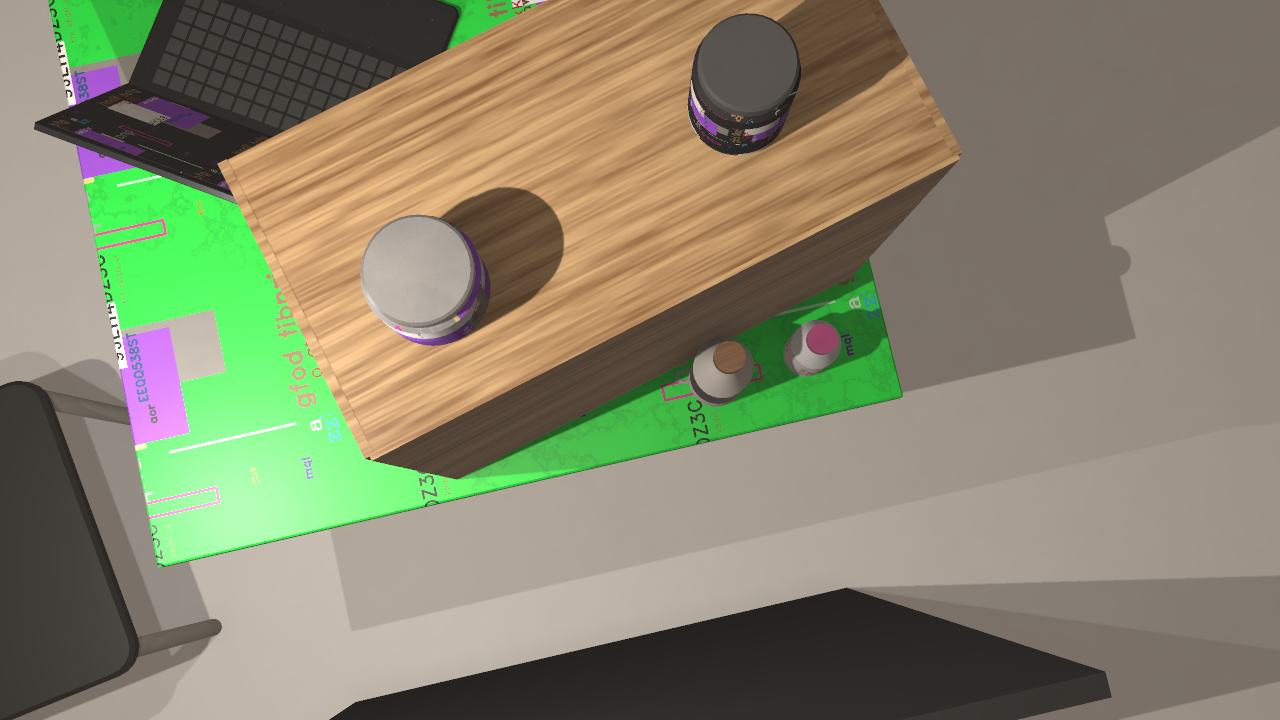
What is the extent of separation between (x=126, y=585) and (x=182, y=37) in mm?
1195

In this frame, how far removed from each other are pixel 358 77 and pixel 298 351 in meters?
0.310

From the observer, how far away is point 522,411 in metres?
1.281

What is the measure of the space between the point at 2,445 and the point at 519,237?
50.90 inches

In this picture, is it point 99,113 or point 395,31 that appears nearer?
point 99,113

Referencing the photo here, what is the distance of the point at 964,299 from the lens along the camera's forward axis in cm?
259.1

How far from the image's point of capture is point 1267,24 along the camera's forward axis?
2646 mm

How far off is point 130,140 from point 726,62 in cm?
77.1

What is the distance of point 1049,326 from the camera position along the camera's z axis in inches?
101.85

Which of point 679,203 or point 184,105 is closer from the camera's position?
point 679,203

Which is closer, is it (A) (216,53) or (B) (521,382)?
(B) (521,382)

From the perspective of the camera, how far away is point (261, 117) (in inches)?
65.07

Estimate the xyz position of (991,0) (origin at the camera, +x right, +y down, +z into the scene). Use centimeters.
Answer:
(62.0, -63.4, 264.7)

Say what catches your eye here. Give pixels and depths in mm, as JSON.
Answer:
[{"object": "bottle", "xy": [720, 371], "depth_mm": 1422}]

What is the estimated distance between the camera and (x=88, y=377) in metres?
2.567

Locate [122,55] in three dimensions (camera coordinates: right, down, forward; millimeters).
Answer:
(-577, -339, 1672)

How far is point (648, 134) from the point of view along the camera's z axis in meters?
1.112

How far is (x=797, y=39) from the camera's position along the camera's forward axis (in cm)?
112.0
